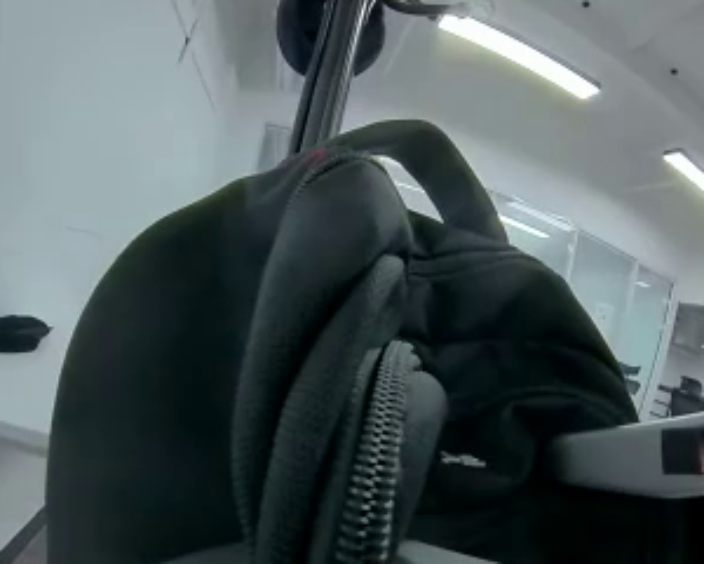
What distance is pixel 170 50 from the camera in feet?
4.83

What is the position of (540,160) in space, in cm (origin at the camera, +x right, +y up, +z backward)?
(191.7, 129.1, -345.8)

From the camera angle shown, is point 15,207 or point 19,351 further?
point 15,207

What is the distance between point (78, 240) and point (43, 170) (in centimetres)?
30.8

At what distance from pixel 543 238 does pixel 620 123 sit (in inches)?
60.41

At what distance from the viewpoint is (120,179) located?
131.0cm

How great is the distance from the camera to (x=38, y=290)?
33.65 inches

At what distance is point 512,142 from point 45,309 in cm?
385.0

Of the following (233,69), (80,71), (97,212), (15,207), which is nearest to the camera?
(15,207)

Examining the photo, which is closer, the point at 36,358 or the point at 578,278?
the point at 36,358

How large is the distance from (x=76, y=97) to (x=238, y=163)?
6.971 ft

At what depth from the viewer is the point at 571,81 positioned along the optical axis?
2.22 meters

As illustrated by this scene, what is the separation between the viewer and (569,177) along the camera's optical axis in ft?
11.57

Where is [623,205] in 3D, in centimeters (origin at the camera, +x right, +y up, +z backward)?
(314.6, 101.4, -368.7)

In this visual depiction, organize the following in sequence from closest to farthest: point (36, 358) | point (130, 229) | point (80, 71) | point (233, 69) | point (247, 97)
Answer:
point (36, 358)
point (80, 71)
point (130, 229)
point (233, 69)
point (247, 97)

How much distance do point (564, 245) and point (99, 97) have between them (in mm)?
3997

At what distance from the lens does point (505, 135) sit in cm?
337.7

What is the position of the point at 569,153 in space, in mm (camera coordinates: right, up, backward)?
(2283, 1431, -3499)

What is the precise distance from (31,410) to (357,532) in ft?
1.86

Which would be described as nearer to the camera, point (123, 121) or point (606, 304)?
point (123, 121)

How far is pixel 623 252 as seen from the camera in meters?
3.72

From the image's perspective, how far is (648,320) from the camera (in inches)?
151.17

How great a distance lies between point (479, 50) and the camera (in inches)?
119.80
